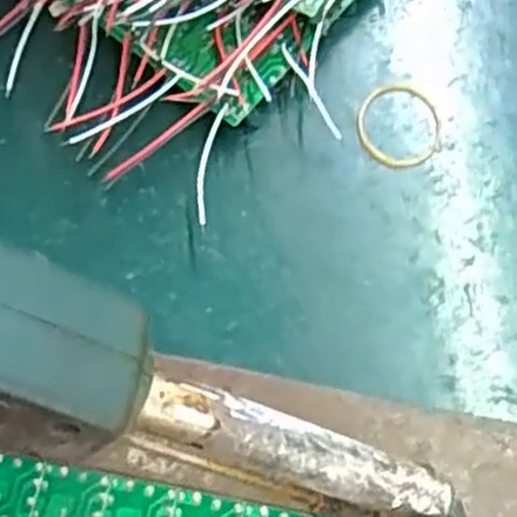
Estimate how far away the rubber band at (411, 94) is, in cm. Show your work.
Edges: (400, 82), (400, 170)
Physical size ≈ 2.9 cm
Size in pixels = 170 - 82 = 88 px
Focal length ≈ 830 px
Depth = focal length · physical size / size in pixels = 830 · 2.9 / 88 = 27.4 cm
